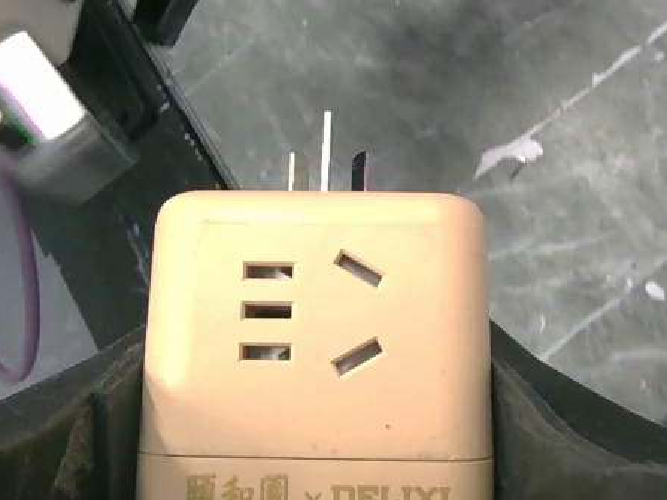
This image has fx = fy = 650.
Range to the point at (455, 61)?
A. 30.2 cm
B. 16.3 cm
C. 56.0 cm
A
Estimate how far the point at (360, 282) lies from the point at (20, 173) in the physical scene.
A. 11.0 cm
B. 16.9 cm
A
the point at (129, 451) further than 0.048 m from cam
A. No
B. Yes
B
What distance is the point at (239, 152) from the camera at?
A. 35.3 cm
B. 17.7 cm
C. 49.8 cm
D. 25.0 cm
A
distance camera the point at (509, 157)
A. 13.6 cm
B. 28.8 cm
B
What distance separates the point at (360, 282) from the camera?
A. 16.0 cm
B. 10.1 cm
B
